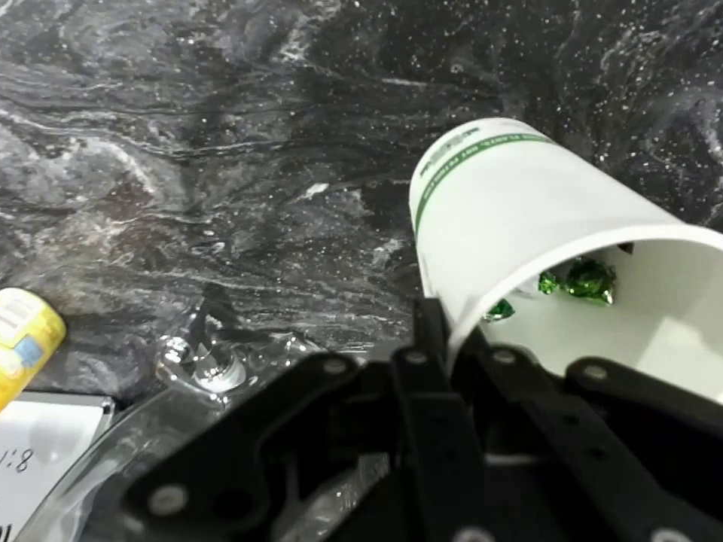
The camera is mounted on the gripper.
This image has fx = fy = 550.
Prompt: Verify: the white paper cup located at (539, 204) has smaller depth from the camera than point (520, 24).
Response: Yes.

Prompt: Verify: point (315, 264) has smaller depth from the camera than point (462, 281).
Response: No.

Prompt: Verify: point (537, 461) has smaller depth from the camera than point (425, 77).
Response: Yes.

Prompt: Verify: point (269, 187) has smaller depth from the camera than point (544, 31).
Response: No.

